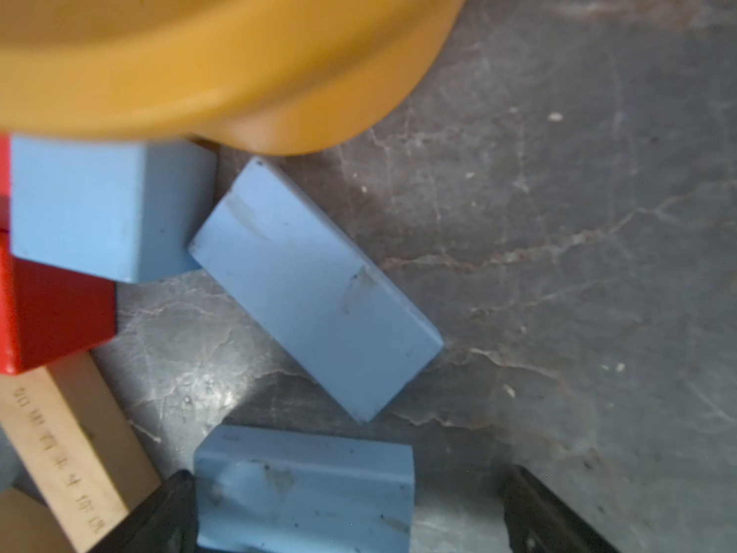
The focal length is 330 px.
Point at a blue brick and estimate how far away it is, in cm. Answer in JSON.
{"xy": [305, 508], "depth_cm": 8.8}
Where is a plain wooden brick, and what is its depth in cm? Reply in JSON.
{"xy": [60, 461], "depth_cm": 9.7}
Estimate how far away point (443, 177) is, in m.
0.085
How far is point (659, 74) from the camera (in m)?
0.076
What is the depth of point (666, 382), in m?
0.087
